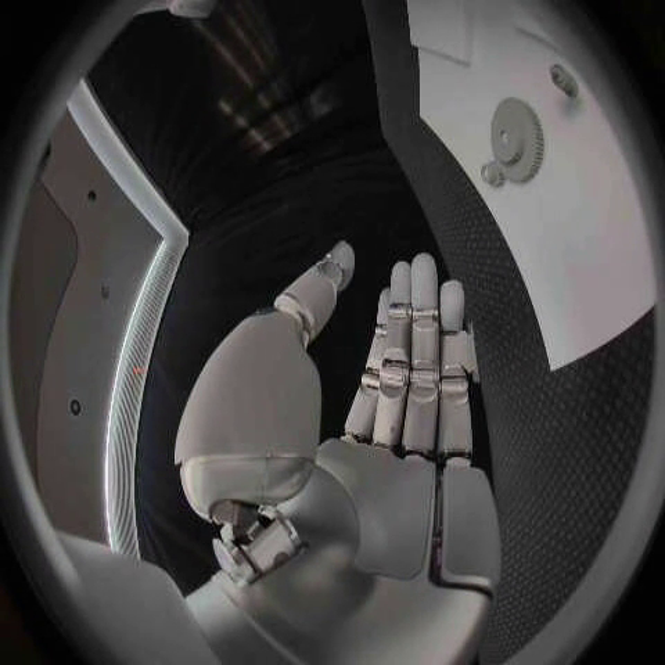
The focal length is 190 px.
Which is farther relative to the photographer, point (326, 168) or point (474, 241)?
point (326, 168)

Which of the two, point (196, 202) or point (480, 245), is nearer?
point (480, 245)

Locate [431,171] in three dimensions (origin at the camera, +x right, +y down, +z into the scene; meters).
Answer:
(0.183, -0.247, 0.282)

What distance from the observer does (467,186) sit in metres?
0.190

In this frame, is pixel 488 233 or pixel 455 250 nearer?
pixel 488 233

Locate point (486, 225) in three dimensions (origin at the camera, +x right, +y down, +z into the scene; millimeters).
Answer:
(188, -107, 175)

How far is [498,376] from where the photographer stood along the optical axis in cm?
19.5

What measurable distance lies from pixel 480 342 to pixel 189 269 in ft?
6.736

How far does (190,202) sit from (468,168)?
2.141m

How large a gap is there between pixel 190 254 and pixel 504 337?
2.204 metres

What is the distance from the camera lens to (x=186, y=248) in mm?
1460

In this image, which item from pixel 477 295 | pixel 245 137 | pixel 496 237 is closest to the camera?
pixel 496 237

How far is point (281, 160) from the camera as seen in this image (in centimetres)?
128.0

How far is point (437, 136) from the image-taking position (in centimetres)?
21.8

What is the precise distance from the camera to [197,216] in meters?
1.501

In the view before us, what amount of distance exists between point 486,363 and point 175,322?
196.2 centimetres

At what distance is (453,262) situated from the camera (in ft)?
0.956

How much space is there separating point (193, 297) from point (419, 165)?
1.666 m

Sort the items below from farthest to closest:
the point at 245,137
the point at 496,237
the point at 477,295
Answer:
the point at 245,137, the point at 477,295, the point at 496,237

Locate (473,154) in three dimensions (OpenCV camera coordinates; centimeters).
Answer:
(16.6, -17.3, 15.2)

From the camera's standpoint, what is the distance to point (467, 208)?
0.208 meters

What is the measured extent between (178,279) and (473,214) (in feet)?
7.155

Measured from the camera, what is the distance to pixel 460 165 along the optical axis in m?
0.188
